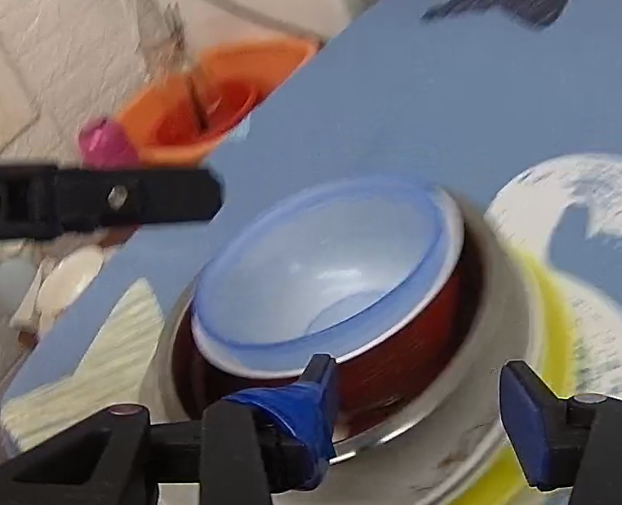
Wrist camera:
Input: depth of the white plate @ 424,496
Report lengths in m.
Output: From the lens, the white plate @ 424,496 is about 0.180 m away.
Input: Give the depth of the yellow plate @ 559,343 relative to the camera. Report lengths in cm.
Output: The range from the camera to the yellow plate @ 559,343 is 21.4 cm.
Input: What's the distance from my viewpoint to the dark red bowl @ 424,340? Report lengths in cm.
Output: In this image, the depth of the dark red bowl @ 424,340 is roughly 18.9 cm.
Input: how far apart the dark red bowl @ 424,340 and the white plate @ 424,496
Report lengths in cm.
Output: The estimated distance from the white plate @ 424,496 to the dark red bowl @ 424,340 is 5.1 cm.
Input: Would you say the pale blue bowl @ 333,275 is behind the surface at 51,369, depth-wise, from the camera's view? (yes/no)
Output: No.
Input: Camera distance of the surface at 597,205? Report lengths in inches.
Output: In this image, the depth of the surface at 597,205 is roughly 11.2 in.
